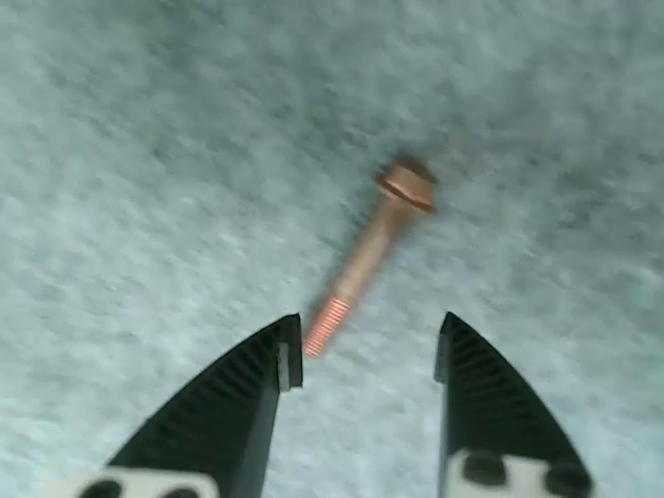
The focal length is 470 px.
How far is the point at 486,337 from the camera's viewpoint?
16.7 centimetres

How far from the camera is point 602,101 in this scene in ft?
0.448

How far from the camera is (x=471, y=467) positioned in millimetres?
76

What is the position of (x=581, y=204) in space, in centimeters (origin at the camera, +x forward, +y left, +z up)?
(14.8, -7.9, 1.4)

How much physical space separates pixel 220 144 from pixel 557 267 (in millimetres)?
117

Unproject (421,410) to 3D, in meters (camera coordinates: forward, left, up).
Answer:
(0.179, -0.035, -0.062)

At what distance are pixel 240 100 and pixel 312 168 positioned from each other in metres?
0.030

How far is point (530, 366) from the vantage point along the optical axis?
17.0cm

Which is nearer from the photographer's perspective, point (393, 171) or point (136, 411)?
point (393, 171)

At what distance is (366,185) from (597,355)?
4.05 inches

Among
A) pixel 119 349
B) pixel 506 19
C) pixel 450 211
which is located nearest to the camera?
pixel 506 19

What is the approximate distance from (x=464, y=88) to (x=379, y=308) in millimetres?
76

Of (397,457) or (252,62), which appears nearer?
(252,62)

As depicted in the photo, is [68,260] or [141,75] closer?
[141,75]

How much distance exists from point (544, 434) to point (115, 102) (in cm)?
14.3

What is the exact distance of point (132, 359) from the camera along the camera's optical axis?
17.8 centimetres

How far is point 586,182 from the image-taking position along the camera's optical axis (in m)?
0.145

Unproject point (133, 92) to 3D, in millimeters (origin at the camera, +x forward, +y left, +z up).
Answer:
(143, 60, 47)

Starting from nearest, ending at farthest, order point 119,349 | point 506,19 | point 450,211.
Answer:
point 506,19 → point 450,211 → point 119,349

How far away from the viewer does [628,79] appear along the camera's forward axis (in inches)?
5.28

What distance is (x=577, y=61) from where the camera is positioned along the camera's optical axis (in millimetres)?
133

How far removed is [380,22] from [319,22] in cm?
1.7

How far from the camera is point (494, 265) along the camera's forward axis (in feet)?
0.513
